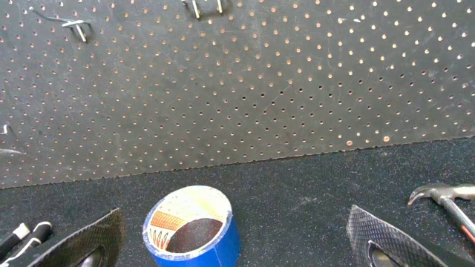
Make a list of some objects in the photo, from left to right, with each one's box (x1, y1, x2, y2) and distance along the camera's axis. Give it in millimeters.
black pegboard: [0, 0, 475, 188], 345 mm
black tool handle: [4, 221, 52, 263], 326 mm
metal pegboard hook: [29, 7, 91, 42], 303 mm
blue tape roll: [142, 185, 240, 267], 277 mm
claw hammer: [407, 183, 475, 243], 253 mm

